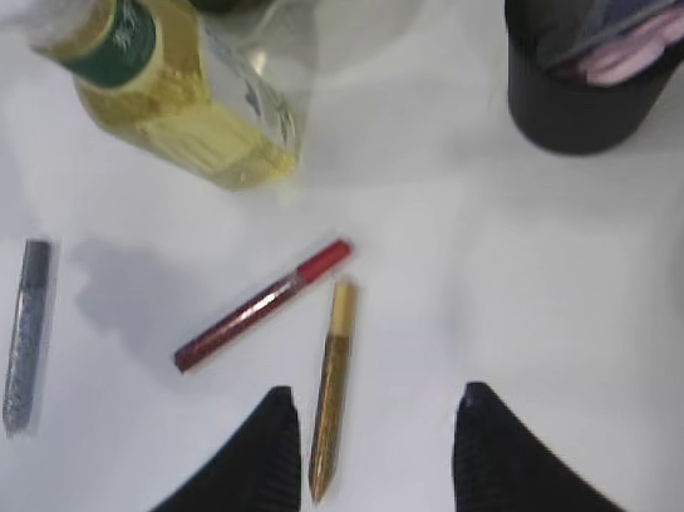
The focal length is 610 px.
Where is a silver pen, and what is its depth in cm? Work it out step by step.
Location: (26, 333)
Edge pixels: (13, 434), (40, 241)
Apparent size = sqrt((40 - 13)^2 + (434 - 241)^2) = 195 px
Physical size: about 12.7 cm
Depth = focal length * physical size / apparent size = 610 * 12.7 / 195 = 39.7 cm
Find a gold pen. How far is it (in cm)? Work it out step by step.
Location: (331, 383)
Edge pixels: (318, 502), (346, 278)
Apparent size = sqrt((346 - 318)^2 + (502 - 278)^2) = 226 px
Physical size: about 12.9 cm
Depth = focal length * physical size / apparent size = 610 * 12.9 / 226 = 34.8 cm
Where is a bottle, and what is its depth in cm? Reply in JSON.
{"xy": [175, 102], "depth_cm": 26.9}
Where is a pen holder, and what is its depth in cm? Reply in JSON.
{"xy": [599, 70], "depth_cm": 25.9}
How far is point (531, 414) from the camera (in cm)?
33.9
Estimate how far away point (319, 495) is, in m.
0.352
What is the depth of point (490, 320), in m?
0.351
